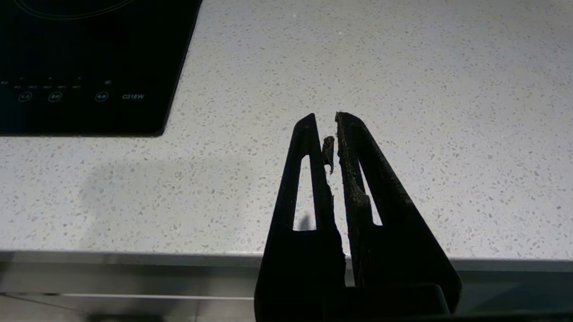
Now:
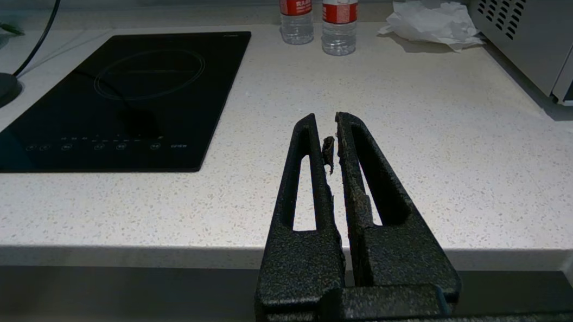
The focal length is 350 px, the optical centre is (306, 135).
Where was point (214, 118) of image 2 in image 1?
[179, 50]
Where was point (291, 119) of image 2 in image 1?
[283, 54]
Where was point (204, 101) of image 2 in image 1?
[166, 23]
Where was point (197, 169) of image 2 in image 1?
[159, 133]
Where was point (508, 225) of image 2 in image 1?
[568, 224]
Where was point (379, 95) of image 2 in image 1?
[402, 15]
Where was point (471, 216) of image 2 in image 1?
[521, 210]
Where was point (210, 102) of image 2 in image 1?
[173, 24]
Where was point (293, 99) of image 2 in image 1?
[286, 20]
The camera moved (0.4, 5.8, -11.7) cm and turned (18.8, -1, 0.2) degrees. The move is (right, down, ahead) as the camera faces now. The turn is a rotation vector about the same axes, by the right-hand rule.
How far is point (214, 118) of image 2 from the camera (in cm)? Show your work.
Match in image 1: (179, 50)
Lens distortion: small
Corrected for the turn = (179, 50) rotated by (-18.8, 1, -0.2) degrees = (189, 167)
Shift in y = 167 - 118 = 49 px
Pixels from centre = 167 - 135 = 32 px
Depth = (focal length · move down - pixels from centre · move ahead) / shift = (350 · 5.8 - 32 · (-11.7)) / 49 = (2030 - (-374.4)) / 49 = 2404.4 / 49 = 49.1 cm
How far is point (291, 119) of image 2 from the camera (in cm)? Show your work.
Match in image 1: (283, 54)
Lens distortion: small
Corrected for the turn = (283, 54) rotated by (-18.8, 1, -0.2) degrees = (290, 170)
Shift in y = 170 - 119 = 51 px
Pixels from centre = 170 - 135 = 35 px
Depth = (focal length · move down - pixels from centre · move ahead) / shift = (350 · 5.8 - 35 · (-11.7)) / 51 = (2030 - (-409.5)) / 51 = 2439.5 / 51 = 47.8 cm
